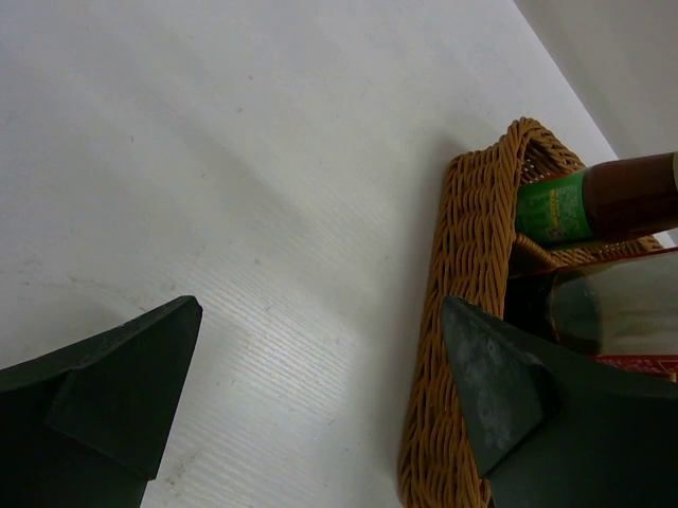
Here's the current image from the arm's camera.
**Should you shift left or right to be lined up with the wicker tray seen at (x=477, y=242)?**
The wicker tray seen at (x=477, y=242)? right.

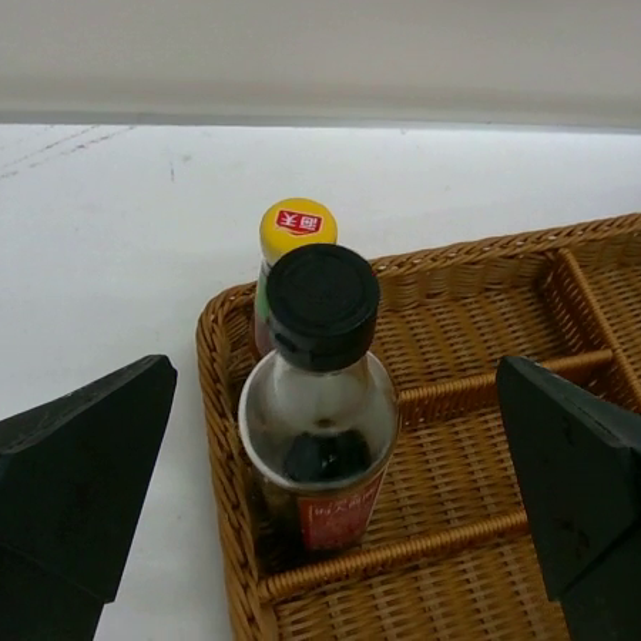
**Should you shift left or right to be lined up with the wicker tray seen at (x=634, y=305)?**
The wicker tray seen at (x=634, y=305)? right.

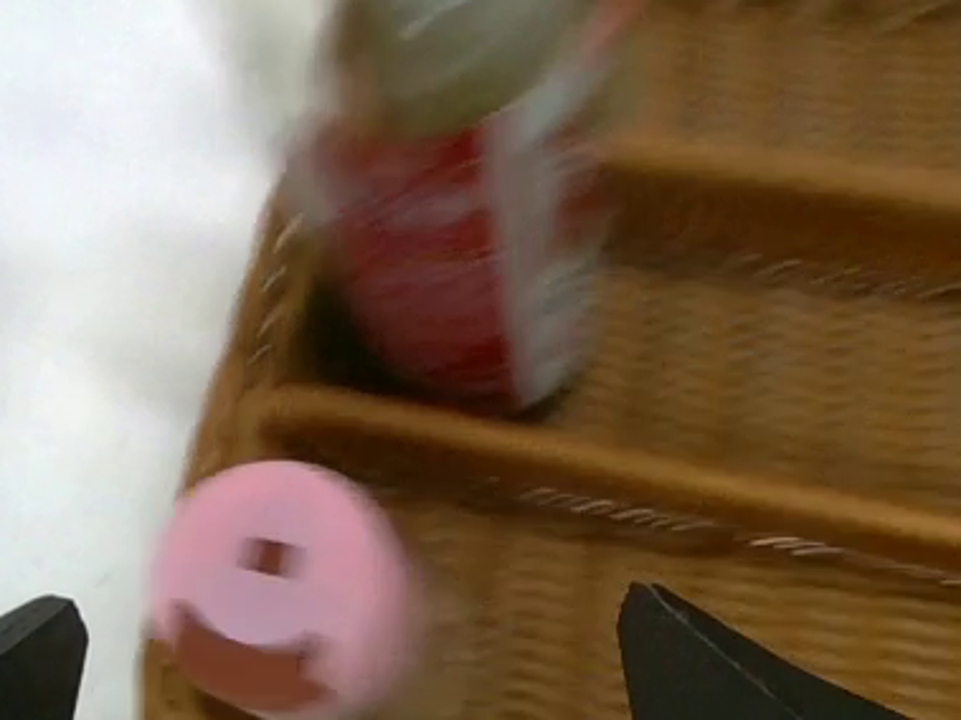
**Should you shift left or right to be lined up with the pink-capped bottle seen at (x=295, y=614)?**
The pink-capped bottle seen at (x=295, y=614)? left.

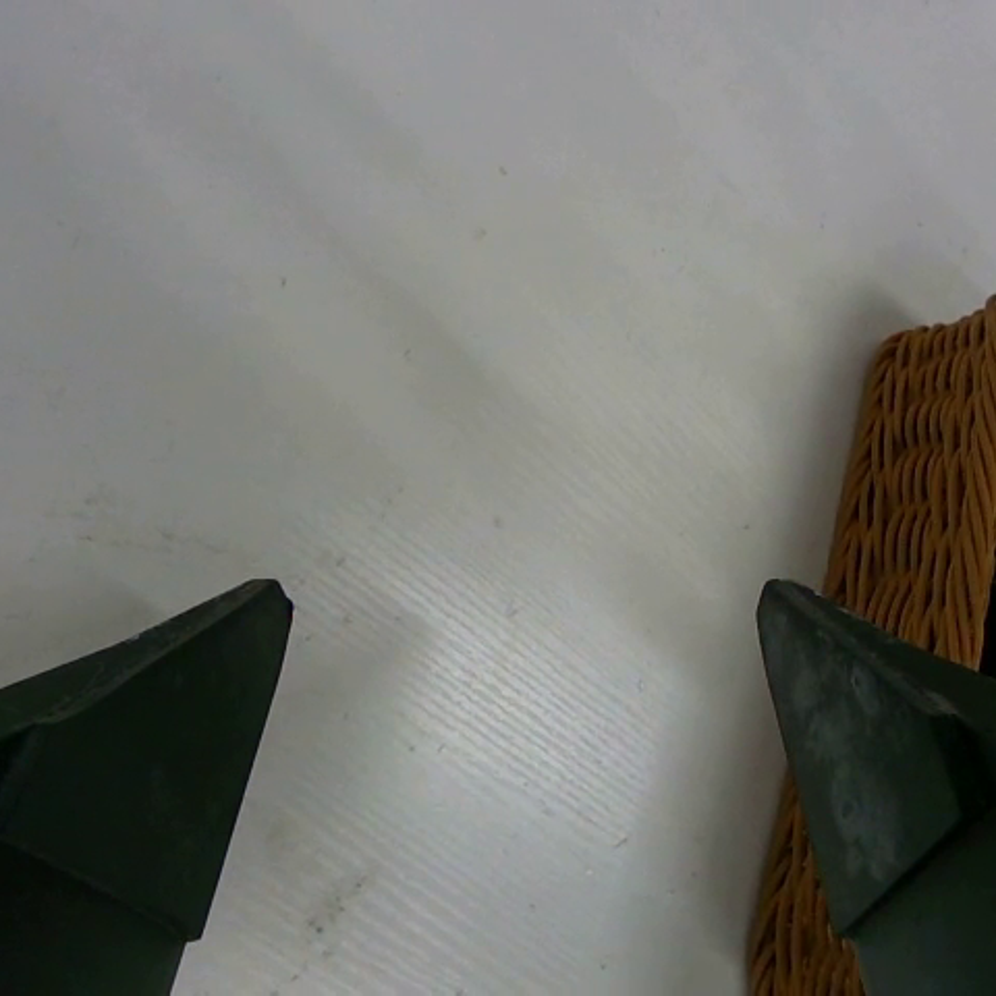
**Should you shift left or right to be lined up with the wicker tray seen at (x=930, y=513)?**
The wicker tray seen at (x=930, y=513)? right.

